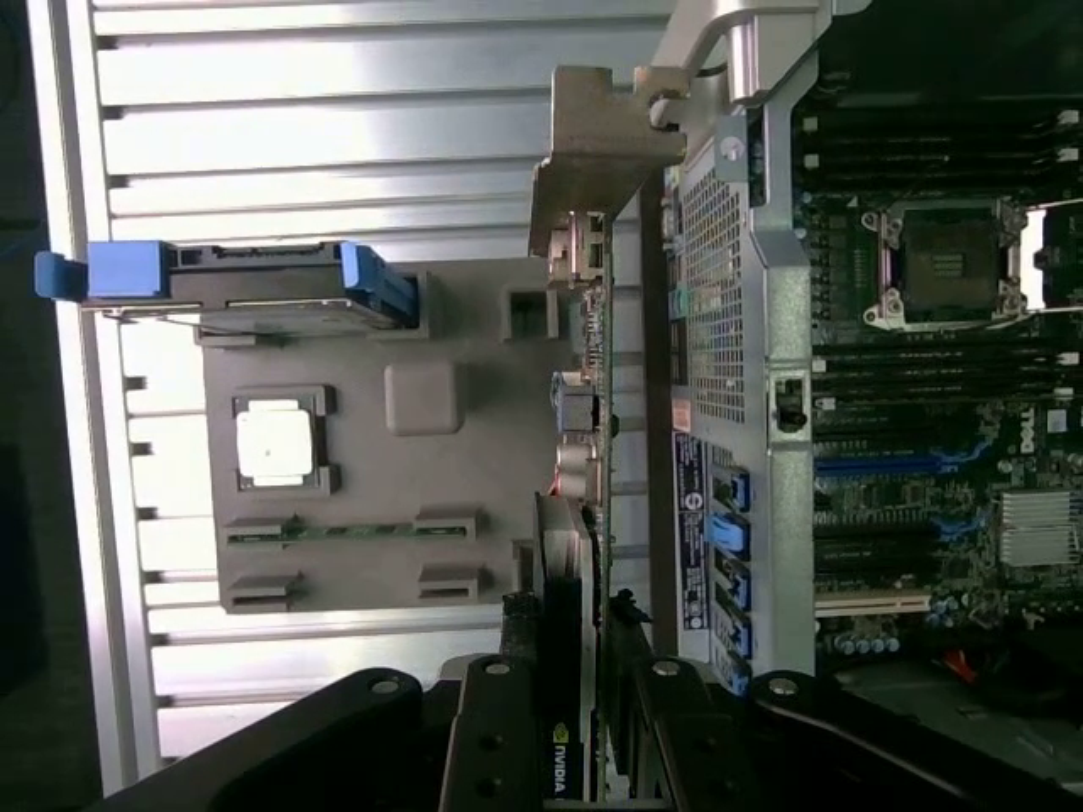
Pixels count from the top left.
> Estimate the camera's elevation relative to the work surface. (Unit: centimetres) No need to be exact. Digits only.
40
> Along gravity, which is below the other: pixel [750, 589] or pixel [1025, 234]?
pixel [1025, 234]
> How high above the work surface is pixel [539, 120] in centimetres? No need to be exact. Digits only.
0
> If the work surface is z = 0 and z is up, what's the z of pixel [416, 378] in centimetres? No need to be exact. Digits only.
14
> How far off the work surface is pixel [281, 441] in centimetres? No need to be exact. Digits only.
2
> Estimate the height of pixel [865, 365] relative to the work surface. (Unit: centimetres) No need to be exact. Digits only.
2
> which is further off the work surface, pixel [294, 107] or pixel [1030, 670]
pixel [1030, 670]
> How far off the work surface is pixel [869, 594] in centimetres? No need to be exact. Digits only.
2
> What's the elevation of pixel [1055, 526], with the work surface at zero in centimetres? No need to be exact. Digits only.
2
